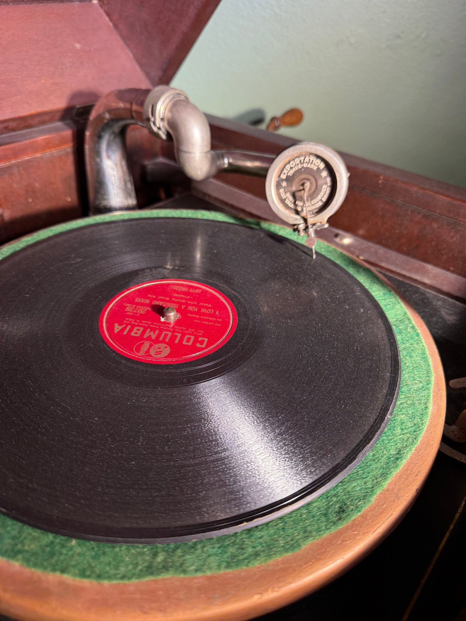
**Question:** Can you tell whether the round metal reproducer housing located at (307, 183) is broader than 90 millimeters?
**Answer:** No.

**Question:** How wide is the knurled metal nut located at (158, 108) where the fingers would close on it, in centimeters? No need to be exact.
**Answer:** 3 centimeters.

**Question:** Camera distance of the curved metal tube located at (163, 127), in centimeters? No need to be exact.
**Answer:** 43 centimeters.

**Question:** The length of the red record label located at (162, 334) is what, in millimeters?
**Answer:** 80 millimeters.

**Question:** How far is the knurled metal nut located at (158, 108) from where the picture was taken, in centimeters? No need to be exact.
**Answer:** 42 centimeters.

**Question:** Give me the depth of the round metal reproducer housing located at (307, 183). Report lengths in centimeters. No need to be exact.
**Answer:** 41 centimeters.

